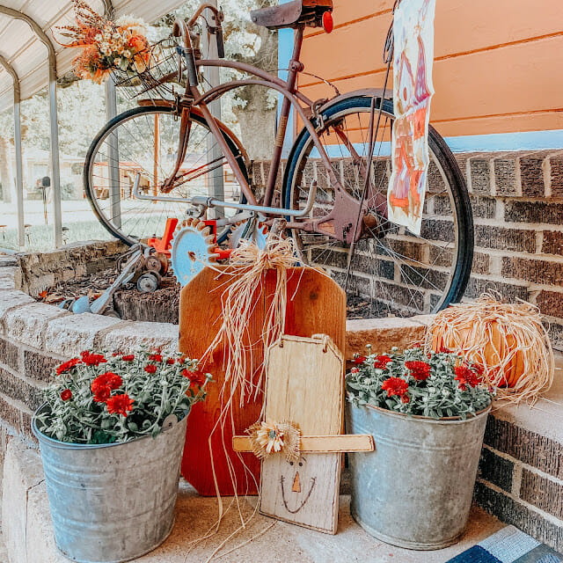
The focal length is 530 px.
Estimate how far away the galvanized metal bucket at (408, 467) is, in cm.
107.4
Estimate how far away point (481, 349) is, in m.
1.30
